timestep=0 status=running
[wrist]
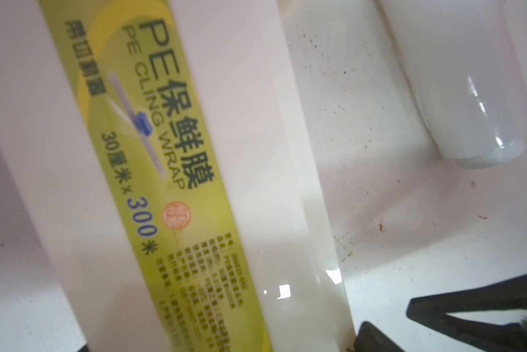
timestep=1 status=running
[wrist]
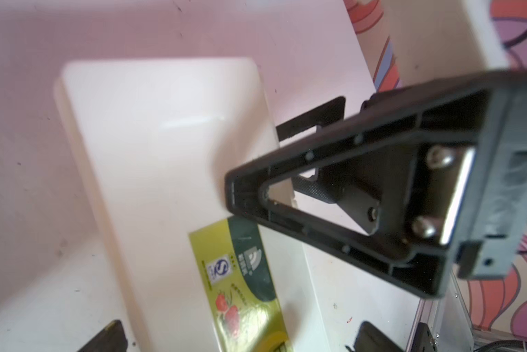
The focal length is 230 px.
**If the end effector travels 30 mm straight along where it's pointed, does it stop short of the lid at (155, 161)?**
no

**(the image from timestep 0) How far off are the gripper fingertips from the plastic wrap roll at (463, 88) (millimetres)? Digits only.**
215

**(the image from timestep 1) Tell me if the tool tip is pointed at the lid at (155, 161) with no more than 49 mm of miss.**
no

